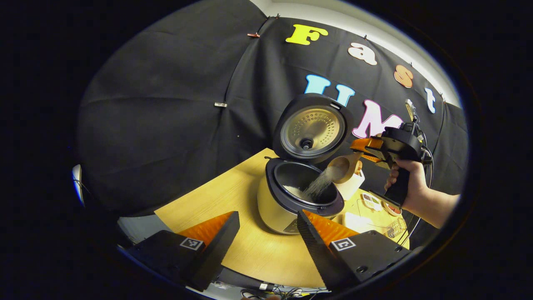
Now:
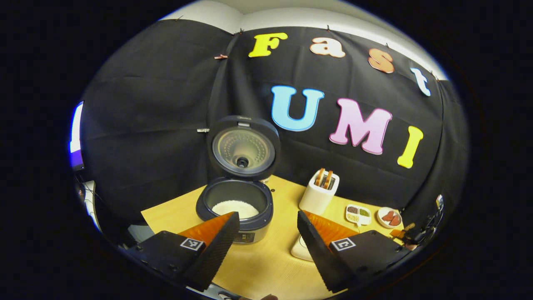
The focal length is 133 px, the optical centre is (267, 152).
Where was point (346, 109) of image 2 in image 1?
[370, 110]
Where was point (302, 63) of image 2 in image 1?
[339, 60]
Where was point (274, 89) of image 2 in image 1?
[309, 77]
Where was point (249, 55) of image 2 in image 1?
[286, 40]
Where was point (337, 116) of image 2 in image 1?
[362, 113]
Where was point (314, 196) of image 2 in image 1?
[349, 180]
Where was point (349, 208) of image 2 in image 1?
[364, 196]
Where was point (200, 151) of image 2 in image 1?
[213, 127]
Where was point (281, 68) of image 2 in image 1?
[318, 60]
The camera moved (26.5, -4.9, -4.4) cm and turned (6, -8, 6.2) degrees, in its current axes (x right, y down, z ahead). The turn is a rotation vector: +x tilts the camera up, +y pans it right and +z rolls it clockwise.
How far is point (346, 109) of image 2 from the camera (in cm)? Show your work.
In image 1: (370, 110)
Lens distortion: too large to triangulate
Depth ~ 59.0 cm
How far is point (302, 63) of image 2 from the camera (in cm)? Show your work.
In image 1: (339, 60)
Lens distortion: too large to triangulate
Depth ~ 62.5 cm
